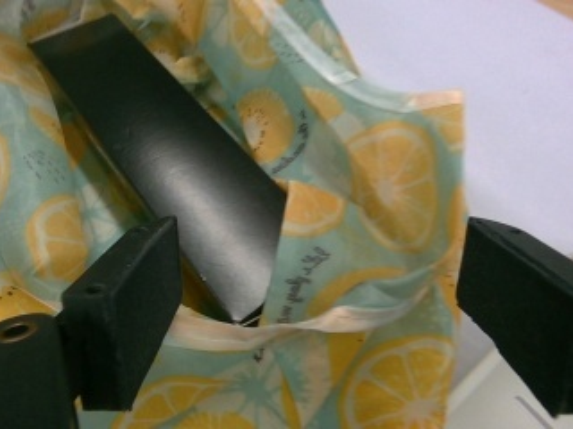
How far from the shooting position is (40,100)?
0.181m

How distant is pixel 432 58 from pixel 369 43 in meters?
0.048

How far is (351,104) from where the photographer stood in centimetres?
15.4

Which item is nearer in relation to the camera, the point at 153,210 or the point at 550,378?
the point at 550,378

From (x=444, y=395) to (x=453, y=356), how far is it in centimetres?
1.3

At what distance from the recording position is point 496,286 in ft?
0.276

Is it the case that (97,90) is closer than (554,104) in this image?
Yes

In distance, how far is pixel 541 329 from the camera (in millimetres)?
72

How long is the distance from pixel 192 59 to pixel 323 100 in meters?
0.098

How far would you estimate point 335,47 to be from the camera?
0.174 m

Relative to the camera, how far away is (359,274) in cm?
14.1

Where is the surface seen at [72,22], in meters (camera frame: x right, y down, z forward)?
(-0.123, -0.110, 0.221)

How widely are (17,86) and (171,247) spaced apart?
0.146 meters

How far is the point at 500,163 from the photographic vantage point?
0.795 feet

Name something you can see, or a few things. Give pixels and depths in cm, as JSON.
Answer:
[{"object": "black box", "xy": [167, 168], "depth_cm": 16.0}]

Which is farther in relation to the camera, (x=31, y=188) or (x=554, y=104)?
(x=554, y=104)

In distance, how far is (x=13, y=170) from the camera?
0.523 ft

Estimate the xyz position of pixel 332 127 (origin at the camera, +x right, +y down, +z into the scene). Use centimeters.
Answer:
(1.8, -3.5, 15.7)
